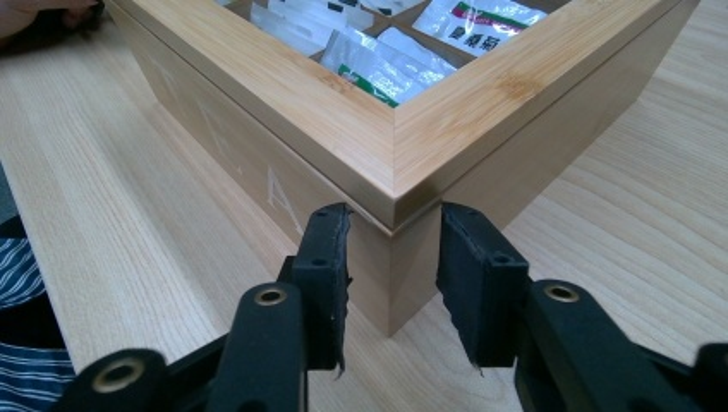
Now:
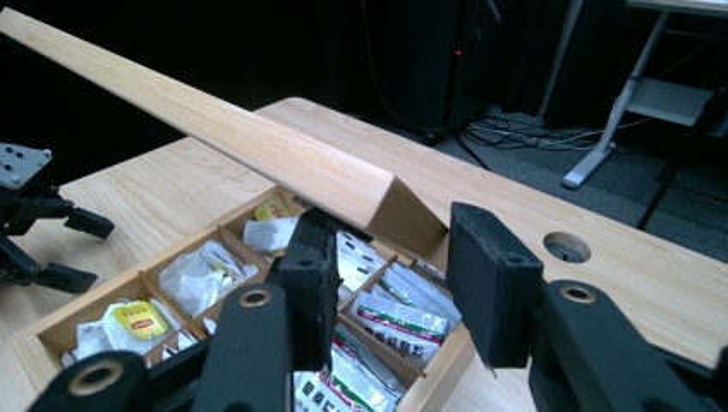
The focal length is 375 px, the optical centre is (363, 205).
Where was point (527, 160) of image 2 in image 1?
hidden
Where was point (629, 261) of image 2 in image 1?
out of view
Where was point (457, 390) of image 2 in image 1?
[616, 125]
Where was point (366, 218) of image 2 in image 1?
moved
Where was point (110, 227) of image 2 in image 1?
out of view
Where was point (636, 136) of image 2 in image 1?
out of view
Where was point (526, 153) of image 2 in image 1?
hidden
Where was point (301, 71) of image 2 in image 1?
out of view
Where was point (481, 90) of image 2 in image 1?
out of view
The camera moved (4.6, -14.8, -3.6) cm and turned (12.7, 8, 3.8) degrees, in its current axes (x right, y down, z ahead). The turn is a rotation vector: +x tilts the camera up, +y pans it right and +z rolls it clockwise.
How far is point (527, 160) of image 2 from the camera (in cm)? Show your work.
Same point in image 1: hidden, so can't triangulate
Depth ≈ 186.3 cm
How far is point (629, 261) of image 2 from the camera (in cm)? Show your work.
Same point in image 1: out of view, so can't triangulate
Depth ≈ 39.7 cm
